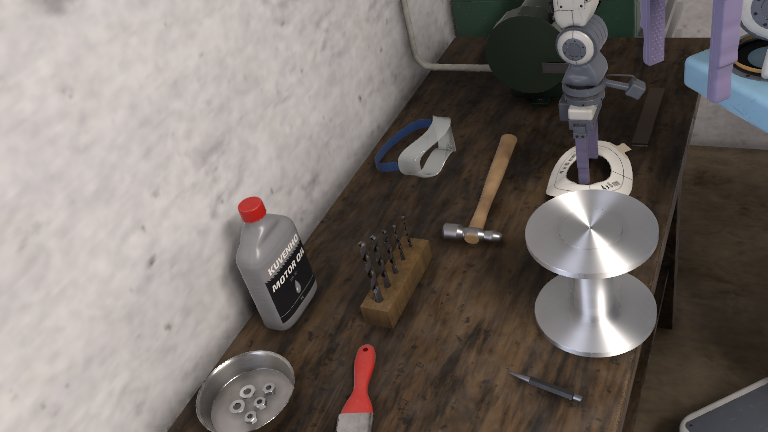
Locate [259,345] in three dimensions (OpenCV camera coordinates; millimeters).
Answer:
(-203, 211, 1184)

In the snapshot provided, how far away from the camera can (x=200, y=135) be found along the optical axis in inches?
44.07

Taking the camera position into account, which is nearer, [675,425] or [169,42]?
[169,42]

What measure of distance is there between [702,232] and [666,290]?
0.475 m

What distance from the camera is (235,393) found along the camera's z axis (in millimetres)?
1100

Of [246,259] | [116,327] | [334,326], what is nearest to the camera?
[116,327]

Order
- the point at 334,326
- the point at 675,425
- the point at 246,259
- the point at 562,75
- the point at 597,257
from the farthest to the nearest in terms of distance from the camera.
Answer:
the point at 675,425 > the point at 562,75 > the point at 334,326 > the point at 246,259 > the point at 597,257

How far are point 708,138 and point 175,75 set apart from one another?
88.11 inches

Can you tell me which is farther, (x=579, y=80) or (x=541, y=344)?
(x=579, y=80)

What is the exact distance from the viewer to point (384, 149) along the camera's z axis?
5.039 feet

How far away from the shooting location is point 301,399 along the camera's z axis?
107.9 centimetres

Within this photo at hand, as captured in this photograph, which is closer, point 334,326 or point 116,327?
point 116,327

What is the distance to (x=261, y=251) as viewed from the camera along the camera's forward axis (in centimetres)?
110.5

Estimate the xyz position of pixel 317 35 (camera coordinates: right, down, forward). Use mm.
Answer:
(-126, -342, 1375)

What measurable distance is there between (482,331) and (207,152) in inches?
20.05

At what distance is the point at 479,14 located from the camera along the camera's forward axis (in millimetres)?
1886

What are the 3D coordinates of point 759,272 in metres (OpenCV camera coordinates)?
(1.143, 0.172, 2.207)

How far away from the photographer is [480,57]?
1783 mm

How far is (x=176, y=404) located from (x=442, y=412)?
16.87 inches

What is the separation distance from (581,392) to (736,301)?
1.392 m

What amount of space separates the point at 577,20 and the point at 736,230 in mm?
1568

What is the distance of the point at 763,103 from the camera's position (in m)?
0.949

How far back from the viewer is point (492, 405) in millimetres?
999
